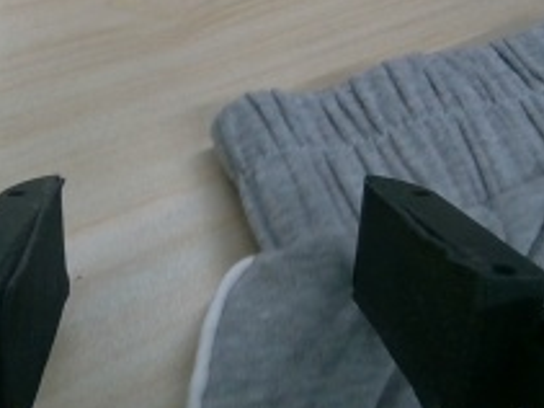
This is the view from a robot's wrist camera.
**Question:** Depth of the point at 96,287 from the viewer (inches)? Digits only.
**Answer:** 4.9

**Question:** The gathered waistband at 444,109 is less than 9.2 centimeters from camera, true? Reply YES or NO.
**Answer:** NO

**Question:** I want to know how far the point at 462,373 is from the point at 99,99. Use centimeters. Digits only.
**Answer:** 11.0

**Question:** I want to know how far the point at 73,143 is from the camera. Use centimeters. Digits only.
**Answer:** 13.8

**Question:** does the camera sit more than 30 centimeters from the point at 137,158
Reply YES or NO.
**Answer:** NO

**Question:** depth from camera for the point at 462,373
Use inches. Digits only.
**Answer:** 3.0

